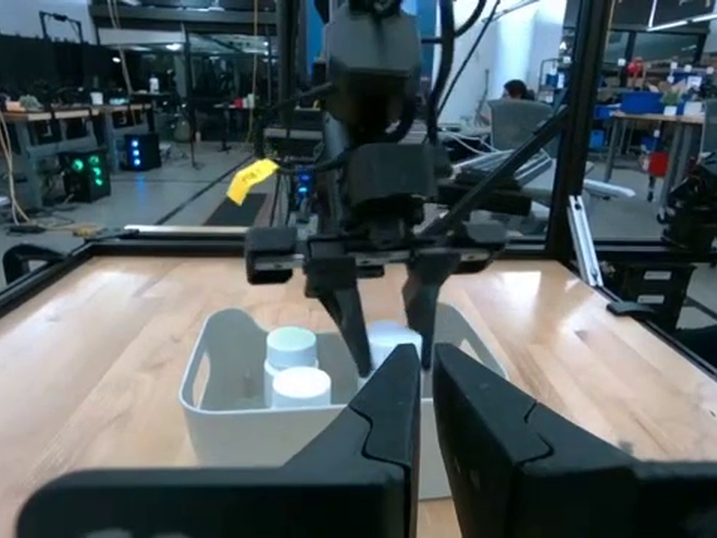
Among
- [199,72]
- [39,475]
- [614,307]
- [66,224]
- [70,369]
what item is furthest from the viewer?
[199,72]

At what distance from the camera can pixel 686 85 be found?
11.951 feet

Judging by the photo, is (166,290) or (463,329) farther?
(166,290)

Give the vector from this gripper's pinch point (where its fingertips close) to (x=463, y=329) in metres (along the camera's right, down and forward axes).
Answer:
(0.066, 0.026, 0.257)

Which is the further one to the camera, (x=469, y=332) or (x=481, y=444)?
(x=469, y=332)

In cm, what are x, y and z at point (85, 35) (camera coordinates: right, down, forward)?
(-223.9, -192.4, 405.3)

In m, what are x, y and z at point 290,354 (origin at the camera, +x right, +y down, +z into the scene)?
(-0.046, 0.059, 0.334)

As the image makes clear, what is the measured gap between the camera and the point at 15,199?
3523 millimetres

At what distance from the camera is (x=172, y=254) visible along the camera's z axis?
0.74m

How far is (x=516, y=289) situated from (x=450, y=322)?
305 mm

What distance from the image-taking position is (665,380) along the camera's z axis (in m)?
0.44

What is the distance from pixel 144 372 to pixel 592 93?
2.231 ft

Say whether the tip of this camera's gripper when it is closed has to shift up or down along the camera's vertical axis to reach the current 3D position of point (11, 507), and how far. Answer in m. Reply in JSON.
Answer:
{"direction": "down", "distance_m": 0.123}

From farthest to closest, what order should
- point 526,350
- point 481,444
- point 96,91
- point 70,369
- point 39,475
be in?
1. point 96,91
2. point 526,350
3. point 70,369
4. point 39,475
5. point 481,444

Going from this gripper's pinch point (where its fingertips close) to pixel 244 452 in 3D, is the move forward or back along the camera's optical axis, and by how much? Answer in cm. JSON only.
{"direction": "forward", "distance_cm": 15.3}

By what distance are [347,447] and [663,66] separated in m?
4.84

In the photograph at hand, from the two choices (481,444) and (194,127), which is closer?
(481,444)

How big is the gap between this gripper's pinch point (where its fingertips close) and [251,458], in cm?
19.0

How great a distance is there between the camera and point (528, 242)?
32.24 inches

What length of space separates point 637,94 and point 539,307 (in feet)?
12.69

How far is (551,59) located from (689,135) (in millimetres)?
1216

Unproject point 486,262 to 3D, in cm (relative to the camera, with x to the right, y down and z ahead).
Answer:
(9.7, -0.5, 36.3)

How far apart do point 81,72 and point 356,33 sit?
444.7cm

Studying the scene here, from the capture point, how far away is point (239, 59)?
440.9cm

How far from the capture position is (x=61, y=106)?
3.58 meters

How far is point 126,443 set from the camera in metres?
0.35

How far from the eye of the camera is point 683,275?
79.7 centimetres
